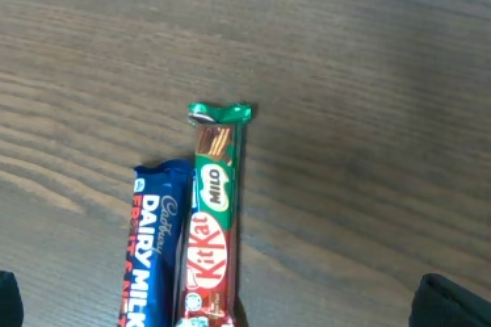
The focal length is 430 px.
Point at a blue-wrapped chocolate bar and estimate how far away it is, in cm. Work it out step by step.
Location: (163, 181)
Opposite edges: (124, 267), (175, 273)
Size in pixels = sqrt((175 - 124)**2 + (273 - 267)**2) = 51 px
Physical size ~ 2.8 cm
Distance = focal length * physical size / size in pixels = 430 * 2.8 / 51 = 23.6 cm
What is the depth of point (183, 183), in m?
0.250
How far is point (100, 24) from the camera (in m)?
0.314
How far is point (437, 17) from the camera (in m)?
0.282
